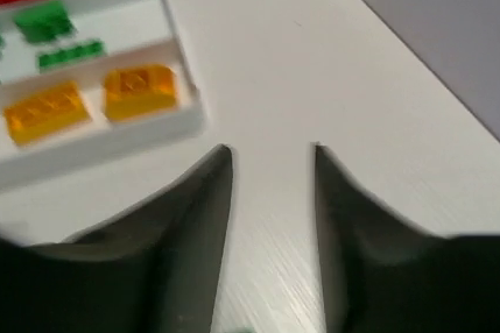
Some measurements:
<question>which way to nudge the arm for the white tray @ (x=124, y=14), left or right</question>
<answer>I'm going with left.</answer>
<question>How far forward, along the gripper's axis, is the white tray @ (x=124, y=14) from the tips of the jaws?</question>
<answer>The white tray @ (x=124, y=14): 30.3 cm.</answer>
